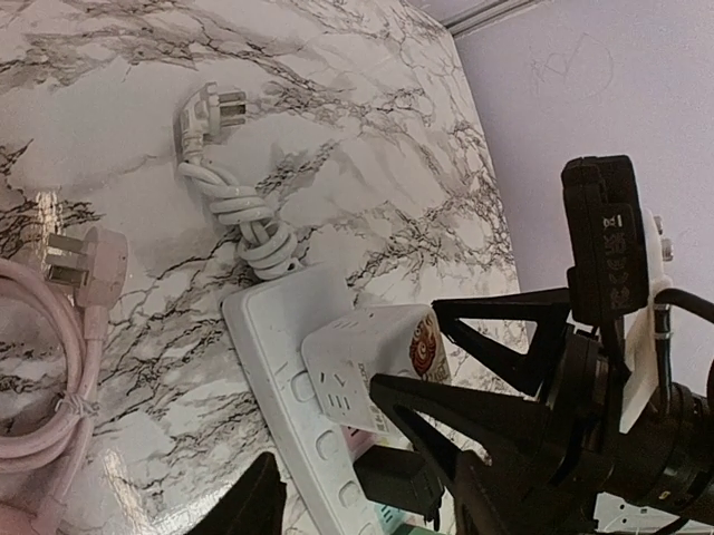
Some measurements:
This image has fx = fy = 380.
Question: Please verify whether the lens is less than 100 millimetres from the spot at (340, 361). Return a boolean.
Answer: false

Question: Along the viewing direction, how far away is the strip @ (268, 323)?
Answer: about 195 millimetres

Question: Along the camera's depth axis, how much farther is the spot at (513, 98) than the cube @ (378, 346)?
Answer: about 385 millimetres

Question: Are the camera and the spot at (478, 494) less than 53 millimetres apart? Return a boolean.
Answer: false

Question: Which is the more distant of the spot at (156, 337) and the spot at (403, 158)?
Answer: the spot at (403, 158)

Question: Where along the depth axis is the spot at (232, 139), counting from the camera?
Answer: about 227 millimetres

Question: Could you work out the distance between the spot at (478, 494) and the cube @ (378, 346)?
Answer: about 107 millimetres

